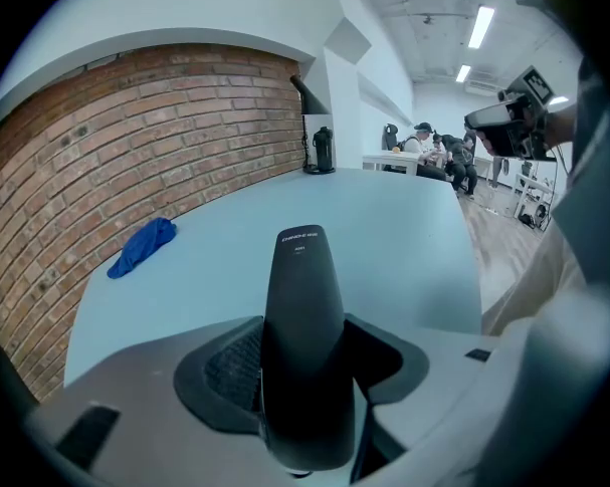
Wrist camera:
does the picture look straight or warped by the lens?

warped, like a fisheye

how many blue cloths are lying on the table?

there's one blue cloth on the table.

What's the depth to point column 433, row 218, in inches? A rough figure will do. Answer in JSON.

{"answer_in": 11}

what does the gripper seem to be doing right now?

holding a dark handheld device

